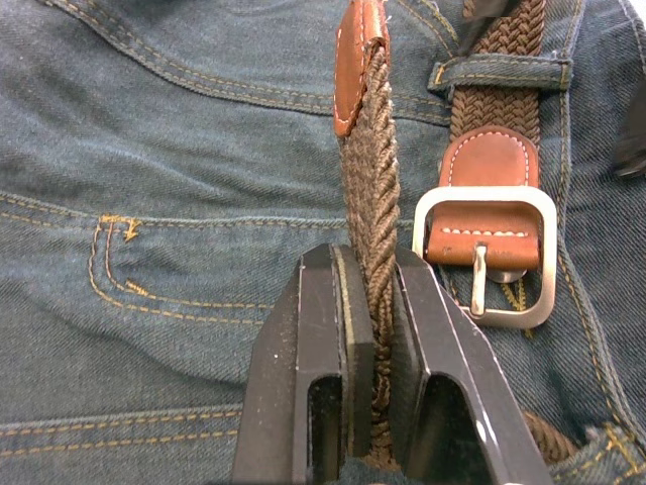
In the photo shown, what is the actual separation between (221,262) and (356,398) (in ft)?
0.235

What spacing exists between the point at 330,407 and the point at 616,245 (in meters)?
0.099

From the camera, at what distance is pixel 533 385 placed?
0.098 m

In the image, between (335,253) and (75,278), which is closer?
(335,253)

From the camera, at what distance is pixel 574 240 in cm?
11.7

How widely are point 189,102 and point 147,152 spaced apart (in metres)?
0.031

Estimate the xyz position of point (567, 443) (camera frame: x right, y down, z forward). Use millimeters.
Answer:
(55, 45, 88)

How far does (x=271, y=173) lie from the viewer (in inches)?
5.58

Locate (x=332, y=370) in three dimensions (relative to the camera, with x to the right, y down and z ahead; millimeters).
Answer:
(2, 19, 57)

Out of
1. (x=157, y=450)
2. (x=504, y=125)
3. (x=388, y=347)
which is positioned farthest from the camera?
(x=504, y=125)

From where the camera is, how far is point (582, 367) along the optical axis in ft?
0.301

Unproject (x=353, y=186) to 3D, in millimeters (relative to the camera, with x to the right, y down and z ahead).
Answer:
(7, -12, 86)

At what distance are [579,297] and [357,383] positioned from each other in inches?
2.87

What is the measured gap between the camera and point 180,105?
0.551 ft

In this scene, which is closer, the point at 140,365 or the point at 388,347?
the point at 388,347

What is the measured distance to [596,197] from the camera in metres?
0.118

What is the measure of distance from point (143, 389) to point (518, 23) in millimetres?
173

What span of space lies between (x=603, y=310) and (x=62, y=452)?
0.147m

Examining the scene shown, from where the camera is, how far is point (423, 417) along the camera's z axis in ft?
0.200

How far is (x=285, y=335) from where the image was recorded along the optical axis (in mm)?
63

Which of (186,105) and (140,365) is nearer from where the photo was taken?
(140,365)

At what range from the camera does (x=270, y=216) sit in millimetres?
130

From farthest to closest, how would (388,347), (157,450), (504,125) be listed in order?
(504,125)
(157,450)
(388,347)
